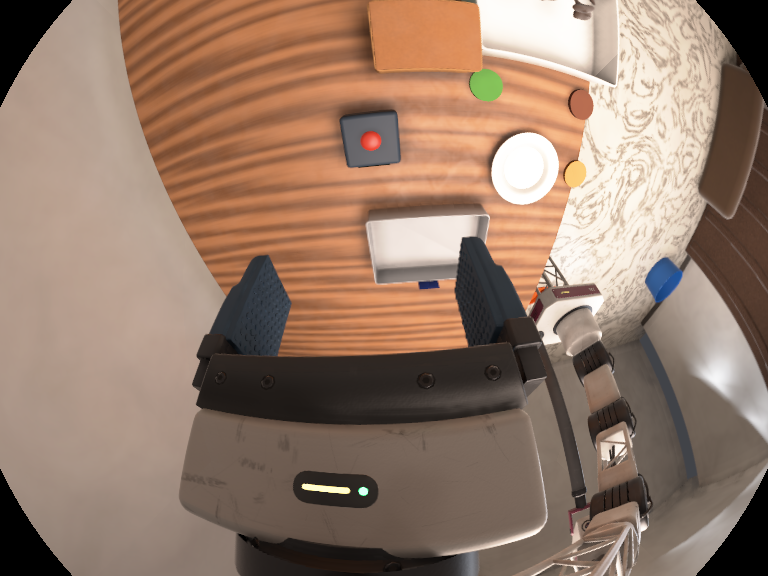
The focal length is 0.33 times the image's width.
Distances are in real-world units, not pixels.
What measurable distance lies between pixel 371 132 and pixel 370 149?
3.1cm

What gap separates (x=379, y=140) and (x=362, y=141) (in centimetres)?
2.9

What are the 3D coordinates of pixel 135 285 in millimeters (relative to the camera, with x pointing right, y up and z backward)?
(-683, 7, -466)

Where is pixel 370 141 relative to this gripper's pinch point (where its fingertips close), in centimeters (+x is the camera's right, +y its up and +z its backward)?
(-1.3, 24.1, -25.4)

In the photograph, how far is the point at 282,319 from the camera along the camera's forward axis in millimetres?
131

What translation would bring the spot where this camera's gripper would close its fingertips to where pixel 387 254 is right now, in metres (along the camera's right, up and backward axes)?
(0.018, 0.075, -0.494)

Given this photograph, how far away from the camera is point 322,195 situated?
510 millimetres

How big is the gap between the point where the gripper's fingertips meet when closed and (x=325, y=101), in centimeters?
41.7

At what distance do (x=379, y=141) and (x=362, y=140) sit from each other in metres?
0.03

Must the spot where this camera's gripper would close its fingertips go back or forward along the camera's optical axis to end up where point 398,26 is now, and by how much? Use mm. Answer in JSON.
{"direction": "forward", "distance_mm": 88}

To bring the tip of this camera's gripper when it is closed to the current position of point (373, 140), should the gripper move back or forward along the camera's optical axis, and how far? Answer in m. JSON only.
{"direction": "forward", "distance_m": 0.253}

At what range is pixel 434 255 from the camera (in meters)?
0.63

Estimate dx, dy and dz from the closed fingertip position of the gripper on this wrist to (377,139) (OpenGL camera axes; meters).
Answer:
(-0.002, 0.244, -0.252)

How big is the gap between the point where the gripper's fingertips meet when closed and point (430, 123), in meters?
0.42

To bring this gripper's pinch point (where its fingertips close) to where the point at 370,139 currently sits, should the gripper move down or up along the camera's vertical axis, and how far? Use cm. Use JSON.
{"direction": "up", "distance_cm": 24.3}

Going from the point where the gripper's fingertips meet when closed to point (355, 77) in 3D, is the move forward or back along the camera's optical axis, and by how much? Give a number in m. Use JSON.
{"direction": "forward", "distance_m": 0.208}

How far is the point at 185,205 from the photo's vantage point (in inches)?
19.24

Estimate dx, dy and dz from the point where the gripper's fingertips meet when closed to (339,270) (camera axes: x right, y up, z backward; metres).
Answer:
(-0.107, 0.038, -0.532)

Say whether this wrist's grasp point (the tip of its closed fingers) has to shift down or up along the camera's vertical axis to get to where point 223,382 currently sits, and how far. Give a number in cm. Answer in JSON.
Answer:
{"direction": "down", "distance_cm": 3.6}

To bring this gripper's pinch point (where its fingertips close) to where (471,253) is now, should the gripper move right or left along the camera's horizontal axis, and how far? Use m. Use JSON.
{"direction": "right", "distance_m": 0.047}
